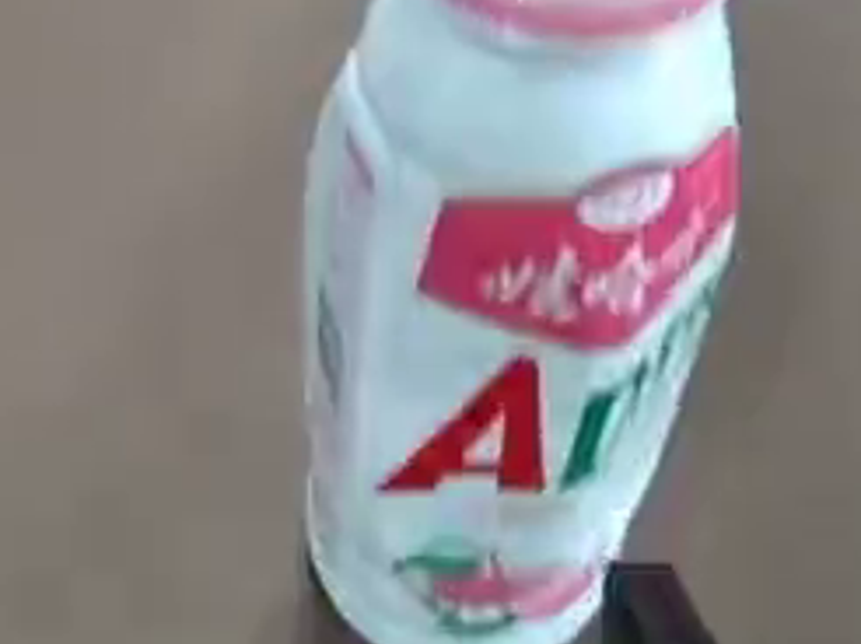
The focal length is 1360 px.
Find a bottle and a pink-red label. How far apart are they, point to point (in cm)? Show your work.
Bottle: at (523, 159), depth ≈ 16.3 cm
Pink-red label: at (579, 267), depth ≈ 17.2 cm
Offset across the image ≈ 1.6 cm
Depth offset = 17.2 - 16.3 = 0.9 cm
Distance = √(offset across the image² + depth offset²) = √(1.6² + 0.9²) = 1.8 cm
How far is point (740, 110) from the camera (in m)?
0.376
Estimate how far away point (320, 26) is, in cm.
40.1
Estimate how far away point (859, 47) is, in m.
0.390
